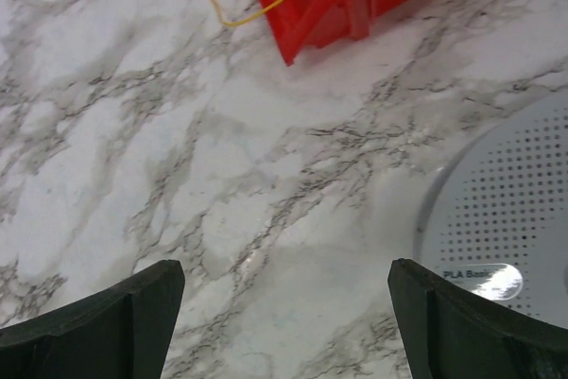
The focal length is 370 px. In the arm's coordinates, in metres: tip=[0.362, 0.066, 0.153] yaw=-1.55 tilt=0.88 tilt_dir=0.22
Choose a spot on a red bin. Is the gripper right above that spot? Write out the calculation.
Red bin: pixel (311, 18)
Spot straight below the gripper: (336, 243)
Offset right in the picture ≈ -0.002 m
Offset up in the picture ≈ 0.136 m
Picture right, in the arm's axes = (cos(yaw), sin(yaw)) = (cos(-1.55), sin(-1.55)) = (0.021, -1.000)
Picture up, in the arm's axes = (-sin(yaw), cos(yaw)) = (1.000, 0.021)
Move = offset right × picture right + offset up × picture up = -0.002 × (0.021, -1.000) + 0.136 × (1.000, 0.021) = (0.136, 0.005) m
Goal = tip + move = (0.362, 0.066) + (0.136, 0.005) = (0.498, 0.071) m
Distance to move = √(0.136² + 0.005²) = 0.136 m
Lined up (within 0.02 m)? 0.136 ≥ 0.02, so no
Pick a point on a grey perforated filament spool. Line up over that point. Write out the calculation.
Grey perforated filament spool: pixel (508, 226)
Spot straight below the gripper: (336, 243)
Offset right in the picture ≈ 0.101 m
Offset up in the picture ≈ 0.014 m
Picture right, in the arm's axes = (cos(yaw), sin(yaw)) = (cos(-1.55), sin(-1.55)) = (0.021, -1.000)
Picture up, in the arm's axes = (-sin(yaw), cos(yaw)) = (1.000, 0.021)
Move = offset right × picture right + offset up × picture up = 0.101 × (0.021, -1.000) + 0.014 × (1.000, 0.021) = (0.016, -0.101) m
Goal = tip + move = (0.362, 0.066) + (0.016, -0.101) = (0.378, -0.035) m
Distance to move = √(0.016² + (-0.101)²) = 0.102 m
Lined up before the move (within 0.02 m)? 0.102 ≥ 0.02, so no
